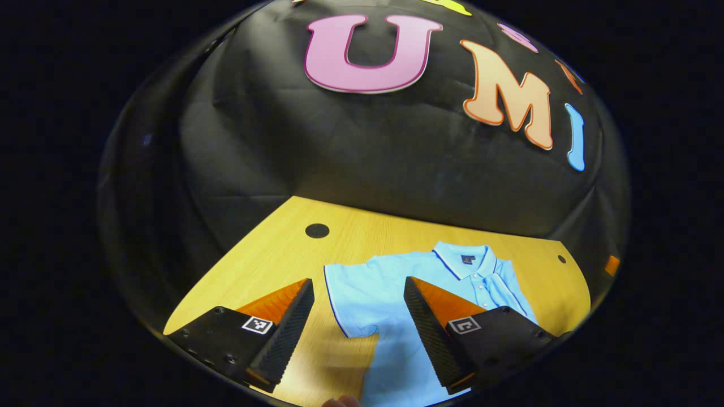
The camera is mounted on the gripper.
The distance from the camera to the wooden table near (266, 265) comes out to twenty-seven centimetres.
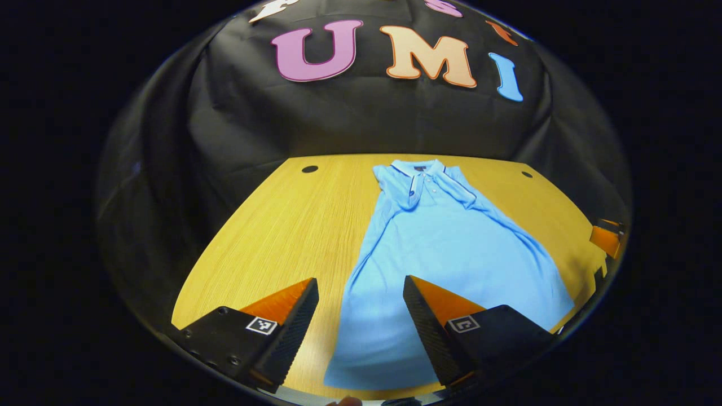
The distance from the camera to the light blue polo shirt near (445, 242) comes out to twenty-seven centimetres.
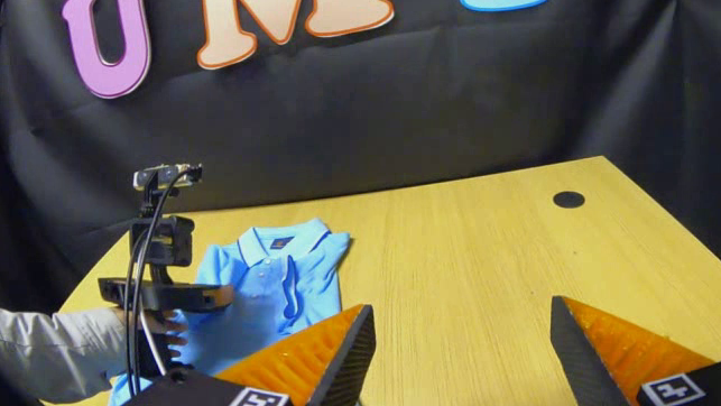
The distance from the camera to pixel (287, 303) comes out to forty-five centimetres.
